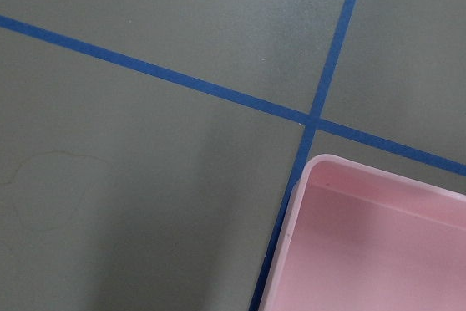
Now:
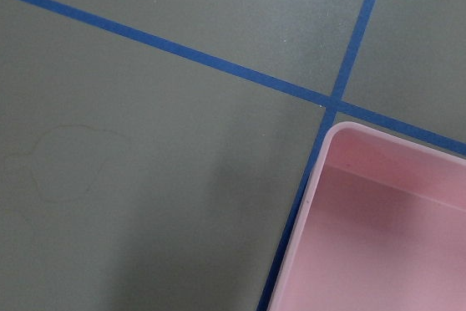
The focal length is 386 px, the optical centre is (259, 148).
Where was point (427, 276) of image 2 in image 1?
[405, 286]
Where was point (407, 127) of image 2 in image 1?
[384, 142]
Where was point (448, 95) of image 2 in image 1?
[422, 109]
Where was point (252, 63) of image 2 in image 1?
[231, 83]
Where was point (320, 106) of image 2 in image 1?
[299, 124]
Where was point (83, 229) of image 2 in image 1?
[68, 256]
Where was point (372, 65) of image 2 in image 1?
[349, 82]
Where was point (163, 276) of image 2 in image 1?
[150, 298]
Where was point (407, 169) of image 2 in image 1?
[384, 191]
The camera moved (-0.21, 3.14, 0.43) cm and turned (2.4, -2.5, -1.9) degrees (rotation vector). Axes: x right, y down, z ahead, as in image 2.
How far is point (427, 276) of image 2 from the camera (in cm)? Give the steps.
Same point in image 1: (405, 286)
Lens distortion: small
Without the rotation = (405, 286) rotated by (-2.4, 2.5, 1.9) degrees = (422, 312)
Disparity in y = 312 - 276 = 36 px
Pixels from centre = 312 - 148 = 164 px
Depth = (focal length × move down - pixels from centre × move ahead) / disparity = (386 × 3.14 - 164 × 0.43) / 36 = (1212.04 - 70.52) / 36 = 1141.52 / 36 = 31.7 cm
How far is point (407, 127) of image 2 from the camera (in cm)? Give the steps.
Same point in image 1: (384, 142)
Lens distortion: small
Without the rotation = (384, 142) rotated by (-2.4, 2.5, 1.9) degrees = (403, 163)
Disparity in y = 163 - 127 = 36 px
Pixels from centre = 163 - 148 = 15 px
Depth = (focal length × move down - pixels from centre × move ahead) / disparity = (386 × 3.14 - 15 × 0.43) / 36 = (1212.04 - 6.45) / 36 = 1205.59 / 36 = 33.5 cm
